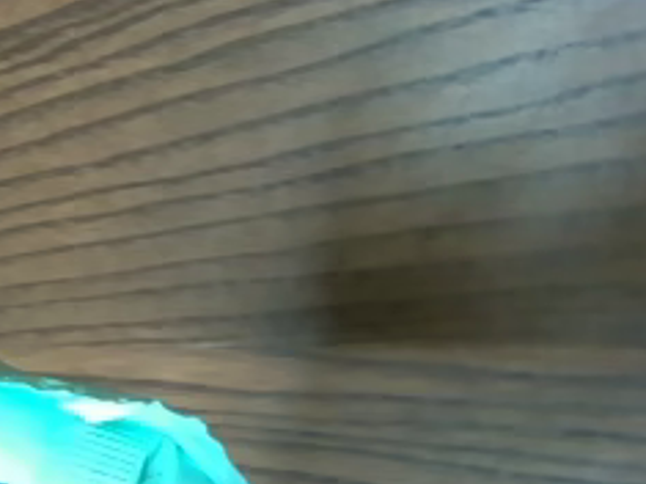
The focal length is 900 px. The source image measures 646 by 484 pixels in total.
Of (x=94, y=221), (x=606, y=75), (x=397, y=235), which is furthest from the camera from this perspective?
(x=94, y=221)

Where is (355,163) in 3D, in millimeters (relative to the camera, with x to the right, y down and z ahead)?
(7, -19, 219)

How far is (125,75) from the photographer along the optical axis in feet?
0.769

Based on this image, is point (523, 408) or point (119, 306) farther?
point (119, 306)

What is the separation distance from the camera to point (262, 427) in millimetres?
240

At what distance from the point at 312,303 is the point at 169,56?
0.073 meters

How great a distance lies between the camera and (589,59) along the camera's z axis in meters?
0.200

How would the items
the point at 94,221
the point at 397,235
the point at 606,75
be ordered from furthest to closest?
the point at 94,221, the point at 397,235, the point at 606,75

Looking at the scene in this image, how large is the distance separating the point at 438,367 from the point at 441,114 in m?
0.061

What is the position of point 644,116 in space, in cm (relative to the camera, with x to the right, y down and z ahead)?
(6.8, -2.6, 19.8)

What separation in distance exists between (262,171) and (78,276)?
0.065m

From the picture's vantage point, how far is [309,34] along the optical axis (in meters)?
0.217

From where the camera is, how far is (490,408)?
21.9 centimetres

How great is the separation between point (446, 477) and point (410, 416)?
0.70 inches

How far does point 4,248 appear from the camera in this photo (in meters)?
0.256

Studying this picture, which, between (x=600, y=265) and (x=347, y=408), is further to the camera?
(x=347, y=408)

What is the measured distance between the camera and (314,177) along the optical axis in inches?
8.79

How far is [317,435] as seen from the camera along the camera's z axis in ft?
0.772

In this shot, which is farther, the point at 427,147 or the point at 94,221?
the point at 94,221

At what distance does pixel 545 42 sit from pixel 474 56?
0.015 meters

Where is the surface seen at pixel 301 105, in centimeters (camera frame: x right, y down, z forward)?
(-0.6, -3.3, 22.1)

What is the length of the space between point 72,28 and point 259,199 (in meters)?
0.069

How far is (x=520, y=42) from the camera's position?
203 mm
